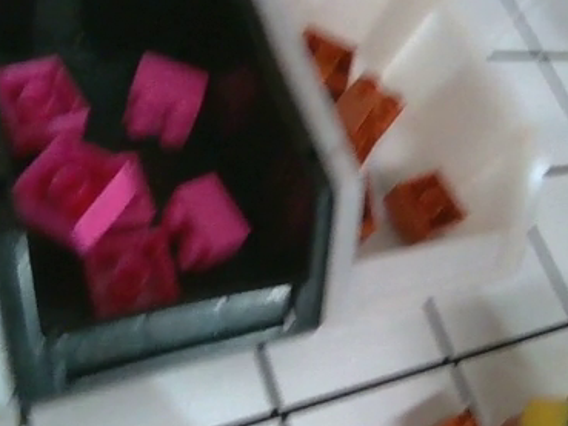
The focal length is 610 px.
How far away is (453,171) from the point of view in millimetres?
329

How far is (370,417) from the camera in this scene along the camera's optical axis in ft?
0.907

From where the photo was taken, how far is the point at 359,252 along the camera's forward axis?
31.5cm

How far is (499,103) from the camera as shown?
0.976 ft

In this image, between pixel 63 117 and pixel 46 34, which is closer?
pixel 63 117

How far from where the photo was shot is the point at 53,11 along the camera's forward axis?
0.276m

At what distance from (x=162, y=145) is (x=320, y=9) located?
0.119 m

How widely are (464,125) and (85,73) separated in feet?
0.636

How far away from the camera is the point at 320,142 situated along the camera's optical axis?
23.8cm

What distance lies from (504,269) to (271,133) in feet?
0.471

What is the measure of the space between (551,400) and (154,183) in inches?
7.84

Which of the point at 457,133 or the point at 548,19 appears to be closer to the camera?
the point at 457,133

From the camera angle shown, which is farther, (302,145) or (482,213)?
(482,213)

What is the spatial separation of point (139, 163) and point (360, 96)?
126mm

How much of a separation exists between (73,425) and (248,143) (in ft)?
0.442

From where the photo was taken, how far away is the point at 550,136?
42.9 centimetres

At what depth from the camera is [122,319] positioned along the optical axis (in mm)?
211

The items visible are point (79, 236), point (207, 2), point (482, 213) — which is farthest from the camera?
point (482, 213)

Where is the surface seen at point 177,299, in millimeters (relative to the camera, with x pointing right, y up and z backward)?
(-39, -32, -223)

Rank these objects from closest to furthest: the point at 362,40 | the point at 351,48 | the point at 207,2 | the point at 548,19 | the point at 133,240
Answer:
the point at 133,240, the point at 207,2, the point at 351,48, the point at 362,40, the point at 548,19

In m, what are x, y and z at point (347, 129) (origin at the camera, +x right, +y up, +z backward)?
(0.032, 0.041, -0.305)

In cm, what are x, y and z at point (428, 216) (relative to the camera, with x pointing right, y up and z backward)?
(7.6, -0.2, -32.1)

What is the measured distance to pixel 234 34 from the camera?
0.874ft
